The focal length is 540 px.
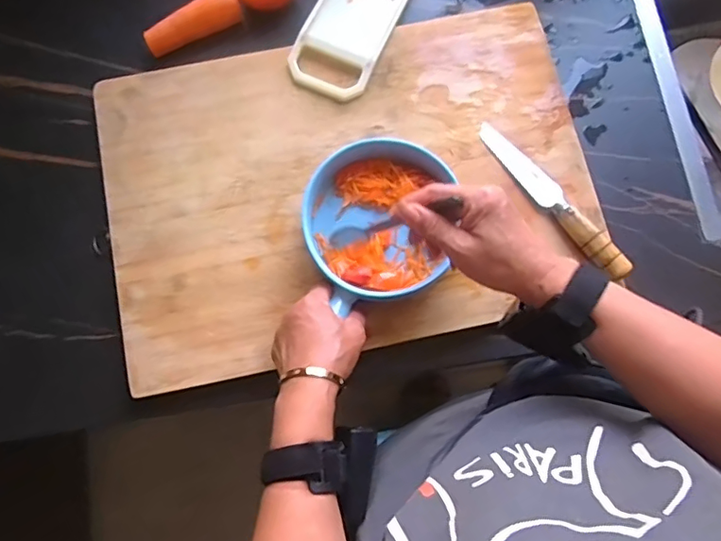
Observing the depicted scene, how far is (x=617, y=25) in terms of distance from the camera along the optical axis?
0.620 metres

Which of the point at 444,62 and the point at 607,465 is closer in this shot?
the point at 607,465

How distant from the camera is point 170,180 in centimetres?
55.4

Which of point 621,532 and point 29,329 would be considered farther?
point 29,329

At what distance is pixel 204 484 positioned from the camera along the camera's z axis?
1.166 meters

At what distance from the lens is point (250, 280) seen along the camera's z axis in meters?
0.536

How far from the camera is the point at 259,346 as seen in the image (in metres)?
0.524

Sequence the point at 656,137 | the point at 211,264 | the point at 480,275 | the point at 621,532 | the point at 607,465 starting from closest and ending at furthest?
the point at 621,532, the point at 607,465, the point at 480,275, the point at 211,264, the point at 656,137

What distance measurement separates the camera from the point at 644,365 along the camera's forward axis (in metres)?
0.375

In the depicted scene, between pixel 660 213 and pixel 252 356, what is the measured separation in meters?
0.453

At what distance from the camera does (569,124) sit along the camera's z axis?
571 mm

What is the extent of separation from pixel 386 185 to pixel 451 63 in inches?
6.78

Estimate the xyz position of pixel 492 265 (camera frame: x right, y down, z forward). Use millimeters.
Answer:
(97, -4, 394)

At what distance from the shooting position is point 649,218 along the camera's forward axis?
568mm

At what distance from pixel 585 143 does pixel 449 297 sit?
0.233m

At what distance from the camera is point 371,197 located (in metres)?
0.532

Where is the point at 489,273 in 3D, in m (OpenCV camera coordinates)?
(0.096, 0.002, 0.400)

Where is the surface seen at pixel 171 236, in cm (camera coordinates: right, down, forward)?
(-19.2, -3.5, 54.1)

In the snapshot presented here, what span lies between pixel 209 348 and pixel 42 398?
0.177 metres

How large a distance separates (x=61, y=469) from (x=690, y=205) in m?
1.114

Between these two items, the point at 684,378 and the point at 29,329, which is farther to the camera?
the point at 29,329

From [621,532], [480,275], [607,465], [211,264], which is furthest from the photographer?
[211,264]

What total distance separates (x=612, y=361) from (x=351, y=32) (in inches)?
16.67
